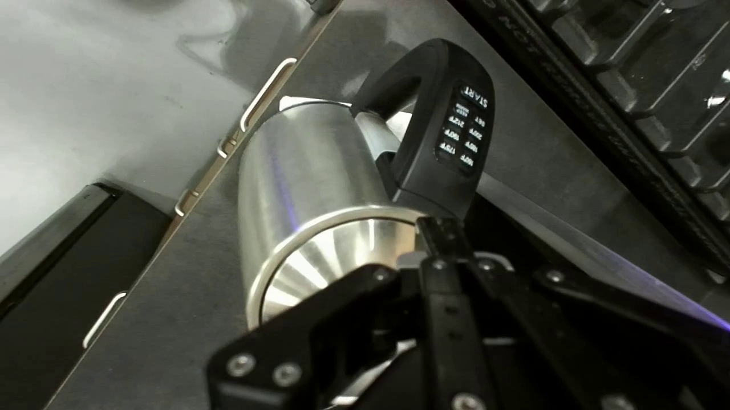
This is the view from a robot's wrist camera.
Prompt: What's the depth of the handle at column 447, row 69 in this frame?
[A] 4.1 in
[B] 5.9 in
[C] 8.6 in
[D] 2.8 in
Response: C

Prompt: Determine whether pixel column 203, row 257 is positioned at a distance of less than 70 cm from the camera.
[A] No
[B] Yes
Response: B

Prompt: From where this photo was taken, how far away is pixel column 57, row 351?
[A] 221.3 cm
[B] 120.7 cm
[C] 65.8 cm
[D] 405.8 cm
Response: C

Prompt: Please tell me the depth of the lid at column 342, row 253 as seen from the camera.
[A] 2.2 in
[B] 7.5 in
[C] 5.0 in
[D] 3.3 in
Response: B

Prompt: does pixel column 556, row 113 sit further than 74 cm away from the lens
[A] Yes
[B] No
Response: B

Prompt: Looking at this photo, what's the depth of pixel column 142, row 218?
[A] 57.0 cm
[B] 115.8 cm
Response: B

